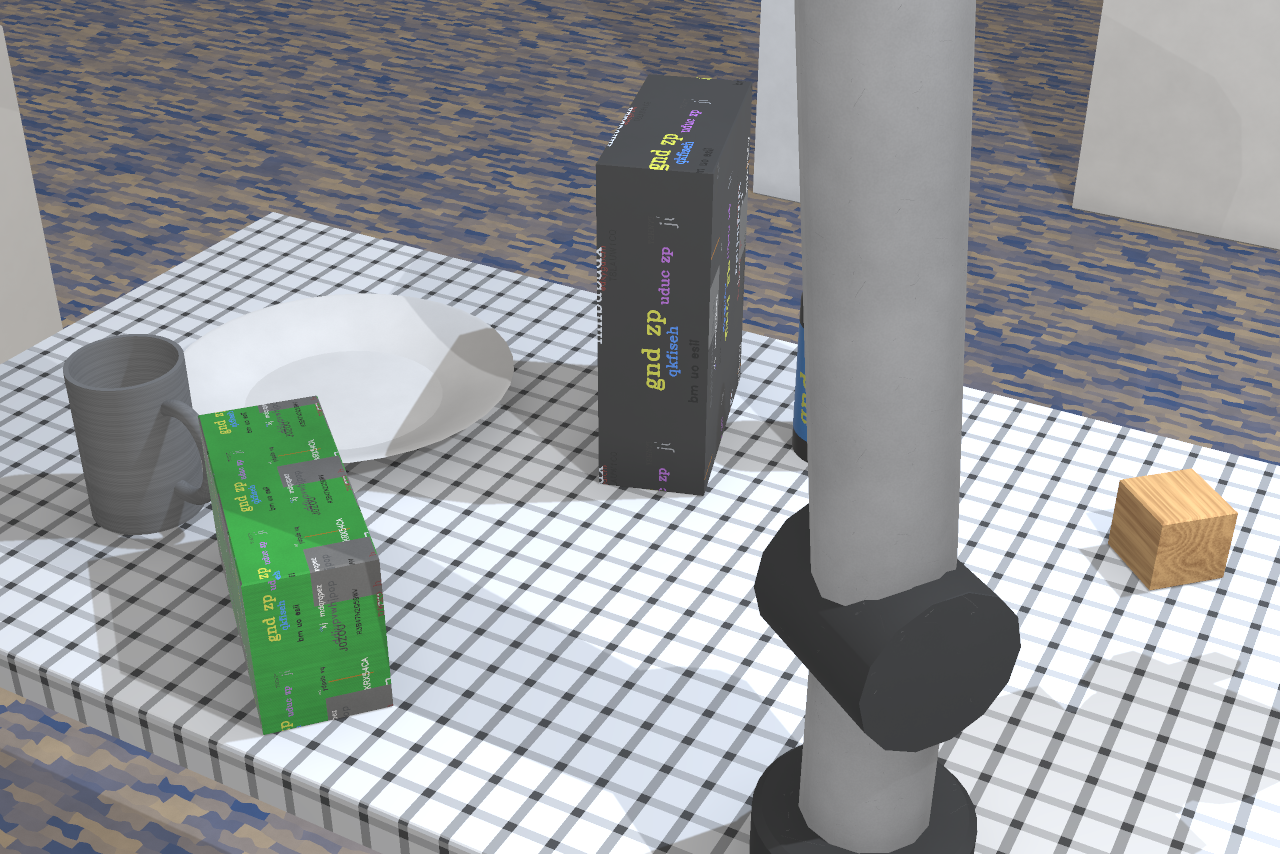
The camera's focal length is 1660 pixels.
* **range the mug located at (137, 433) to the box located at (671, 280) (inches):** 12
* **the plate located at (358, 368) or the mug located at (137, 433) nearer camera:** mug
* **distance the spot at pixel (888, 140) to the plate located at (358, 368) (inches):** 26
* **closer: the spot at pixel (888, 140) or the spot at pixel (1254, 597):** spot at pixel (888, 140)
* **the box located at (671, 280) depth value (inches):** 37
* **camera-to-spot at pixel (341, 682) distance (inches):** 33
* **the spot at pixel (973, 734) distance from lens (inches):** 33
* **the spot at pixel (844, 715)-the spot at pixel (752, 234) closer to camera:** spot at pixel (844, 715)
